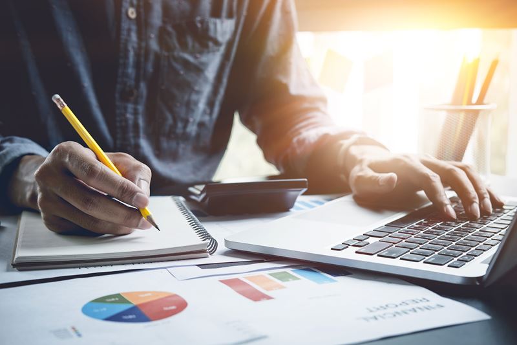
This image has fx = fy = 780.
Query: gripper aperture needed for the wire mesh pen holder seen at (458, 134)? Tell me briefly.
Result: Just about 3.1 in.
Query: How wide does the yellow pencil seen at (95, 147) measure? Tell me briefly.
Result: It's about 0.3 in across.
Query: Which is the closer of the two, the yellow pencil seen at (95, 147) or the wire mesh pen holder seen at (458, 134)? Tell me briefly.
Result: Looks like the yellow pencil.
Query: Compare the depth of the keyboard key seen at (411, 218) and the spiral notebook seen at (114, 247). Which is farther? Tell me briefly.
Result: Looks like the keyboard key.
